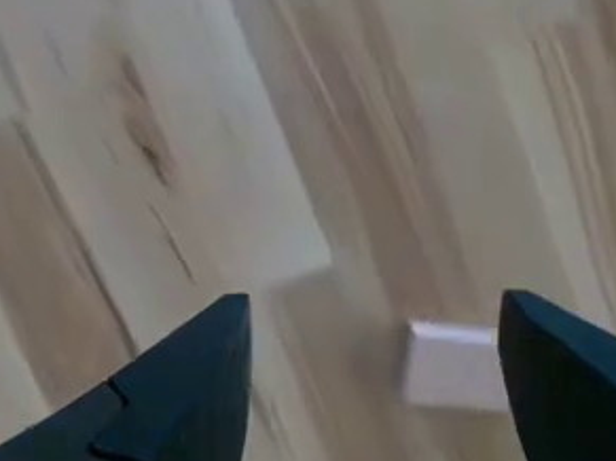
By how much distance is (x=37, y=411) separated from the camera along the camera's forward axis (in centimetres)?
28.9

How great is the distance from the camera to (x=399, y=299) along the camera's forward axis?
286mm

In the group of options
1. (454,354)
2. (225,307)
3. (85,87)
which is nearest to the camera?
(225,307)

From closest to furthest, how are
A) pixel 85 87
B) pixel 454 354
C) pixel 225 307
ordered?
pixel 225 307, pixel 85 87, pixel 454 354

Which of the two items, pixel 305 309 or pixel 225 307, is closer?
pixel 225 307

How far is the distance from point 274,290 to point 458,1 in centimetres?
13.8

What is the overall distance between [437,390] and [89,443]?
9.74 inches

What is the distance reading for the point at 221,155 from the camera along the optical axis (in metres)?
0.275

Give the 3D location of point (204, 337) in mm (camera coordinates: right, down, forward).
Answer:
(-13, 14, 89)

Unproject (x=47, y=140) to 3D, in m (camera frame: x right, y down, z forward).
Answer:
(-0.103, -0.036, 0.272)

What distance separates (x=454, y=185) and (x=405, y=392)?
90 millimetres

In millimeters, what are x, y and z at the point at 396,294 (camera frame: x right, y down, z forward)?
(37, 27, 286)

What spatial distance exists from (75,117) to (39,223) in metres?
0.045

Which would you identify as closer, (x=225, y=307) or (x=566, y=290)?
(x=225, y=307)

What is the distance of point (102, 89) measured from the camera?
269mm

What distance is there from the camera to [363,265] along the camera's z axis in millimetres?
284

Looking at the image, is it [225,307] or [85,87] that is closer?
[225,307]

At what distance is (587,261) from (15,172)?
237mm

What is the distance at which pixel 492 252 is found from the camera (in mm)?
284

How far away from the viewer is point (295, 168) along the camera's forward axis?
0.276 m

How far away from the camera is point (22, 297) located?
281mm

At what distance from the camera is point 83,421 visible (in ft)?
0.219

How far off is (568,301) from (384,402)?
0.089 m
